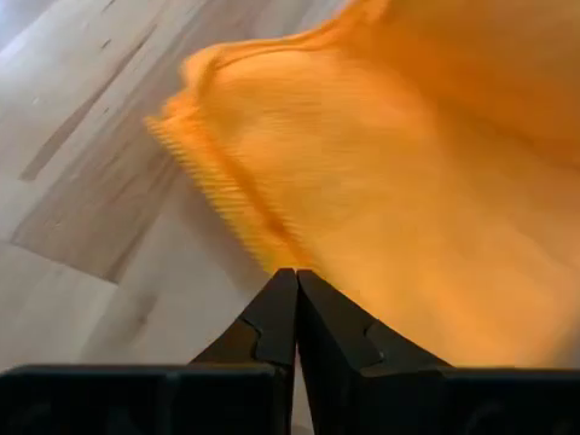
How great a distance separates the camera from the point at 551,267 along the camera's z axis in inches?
6.12

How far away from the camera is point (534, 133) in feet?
0.61

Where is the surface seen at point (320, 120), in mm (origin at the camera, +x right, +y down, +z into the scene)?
(12, -39, 160)

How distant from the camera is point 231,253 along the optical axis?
131 mm

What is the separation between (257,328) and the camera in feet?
0.23

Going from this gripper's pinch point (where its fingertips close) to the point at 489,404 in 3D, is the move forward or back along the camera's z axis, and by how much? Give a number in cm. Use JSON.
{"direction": "back", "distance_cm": 7.3}

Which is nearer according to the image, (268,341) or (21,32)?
(268,341)

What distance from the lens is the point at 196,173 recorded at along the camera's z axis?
139 millimetres

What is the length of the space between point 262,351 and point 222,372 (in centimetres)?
2.9

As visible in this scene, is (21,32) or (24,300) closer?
(24,300)

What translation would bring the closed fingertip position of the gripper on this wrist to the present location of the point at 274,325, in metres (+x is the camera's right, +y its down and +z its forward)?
(-0.006, 0.000, -0.039)

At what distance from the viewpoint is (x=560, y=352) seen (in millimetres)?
140

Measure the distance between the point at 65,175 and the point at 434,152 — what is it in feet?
0.47

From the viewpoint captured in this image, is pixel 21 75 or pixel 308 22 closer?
pixel 21 75

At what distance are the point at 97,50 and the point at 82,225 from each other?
0.277ft

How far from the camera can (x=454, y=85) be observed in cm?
18.3

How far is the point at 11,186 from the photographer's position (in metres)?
0.12

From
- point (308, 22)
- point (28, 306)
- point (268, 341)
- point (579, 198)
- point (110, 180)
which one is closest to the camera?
point (268, 341)

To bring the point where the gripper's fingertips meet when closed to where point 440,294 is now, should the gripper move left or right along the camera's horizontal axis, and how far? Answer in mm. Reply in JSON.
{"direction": "right", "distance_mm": 49}

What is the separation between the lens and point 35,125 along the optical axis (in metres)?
0.14

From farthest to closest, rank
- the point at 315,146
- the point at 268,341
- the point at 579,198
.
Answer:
the point at 579,198 → the point at 315,146 → the point at 268,341

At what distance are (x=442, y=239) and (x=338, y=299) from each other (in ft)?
0.27

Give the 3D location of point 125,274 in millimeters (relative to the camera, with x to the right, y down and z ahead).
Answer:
(-52, 18, 119)

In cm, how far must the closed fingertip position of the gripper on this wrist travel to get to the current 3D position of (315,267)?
2.4

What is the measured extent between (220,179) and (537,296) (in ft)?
0.40

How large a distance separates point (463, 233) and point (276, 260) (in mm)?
76

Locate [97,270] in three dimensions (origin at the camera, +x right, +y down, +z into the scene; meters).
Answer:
(-0.060, 0.016, 0.118)
